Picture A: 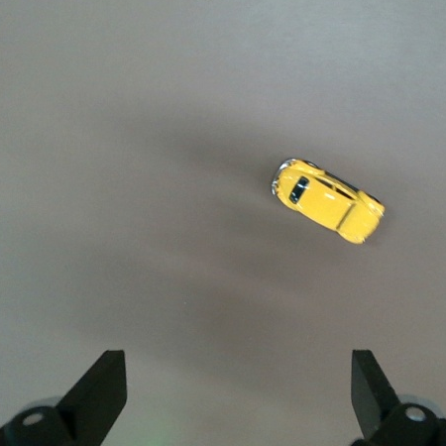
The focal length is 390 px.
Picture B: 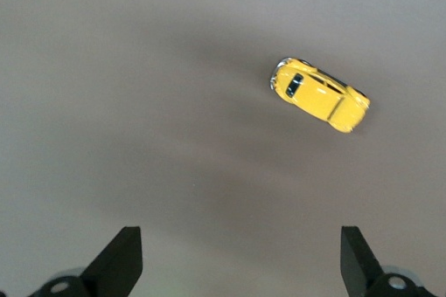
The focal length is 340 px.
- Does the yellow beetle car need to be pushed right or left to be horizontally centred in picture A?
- left
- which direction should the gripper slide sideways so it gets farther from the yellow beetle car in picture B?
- left
